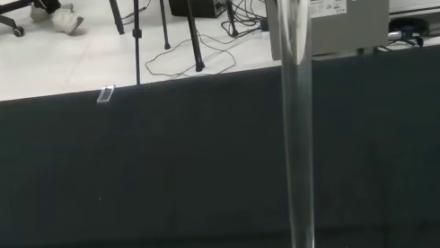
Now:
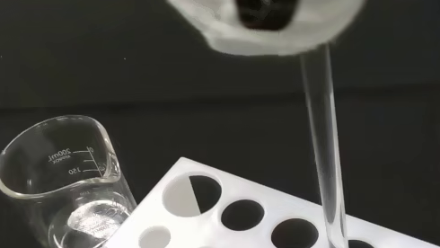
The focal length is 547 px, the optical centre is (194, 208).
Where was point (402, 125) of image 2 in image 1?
out of view
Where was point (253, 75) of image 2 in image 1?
[214, 215]
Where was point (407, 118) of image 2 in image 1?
out of view
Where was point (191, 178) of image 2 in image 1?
out of view
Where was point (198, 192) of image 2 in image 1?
out of view
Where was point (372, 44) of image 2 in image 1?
[315, 188]
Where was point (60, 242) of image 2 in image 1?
out of view
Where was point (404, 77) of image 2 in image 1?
[344, 219]
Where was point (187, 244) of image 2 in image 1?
out of view
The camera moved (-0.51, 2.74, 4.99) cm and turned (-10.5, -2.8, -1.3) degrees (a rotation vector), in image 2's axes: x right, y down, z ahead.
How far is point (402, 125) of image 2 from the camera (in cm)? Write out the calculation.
Same point in image 1: out of view, so can't triangulate
Depth by eye ≈ 41.2 cm
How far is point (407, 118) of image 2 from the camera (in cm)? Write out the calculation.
Same point in image 1: out of view, so can't triangulate
Depth by eye ≈ 41.6 cm
